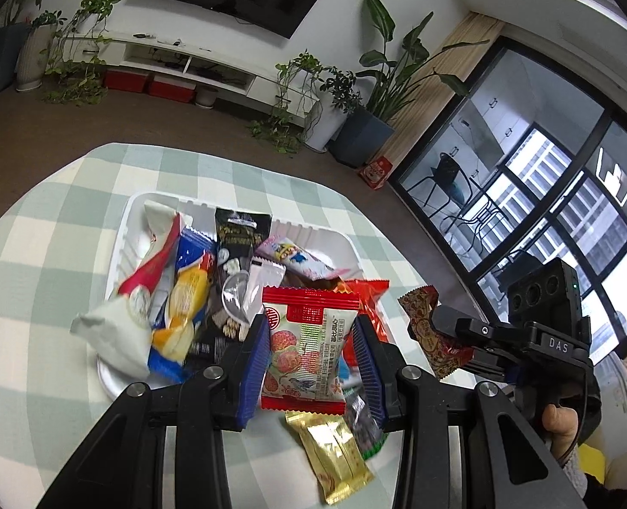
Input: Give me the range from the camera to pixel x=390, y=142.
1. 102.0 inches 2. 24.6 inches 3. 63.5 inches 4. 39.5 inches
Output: 1
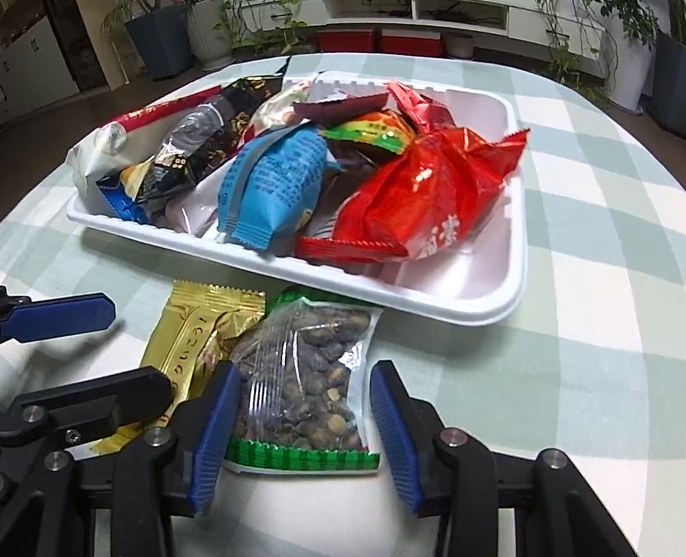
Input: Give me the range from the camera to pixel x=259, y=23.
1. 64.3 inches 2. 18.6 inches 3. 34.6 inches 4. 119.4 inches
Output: 1
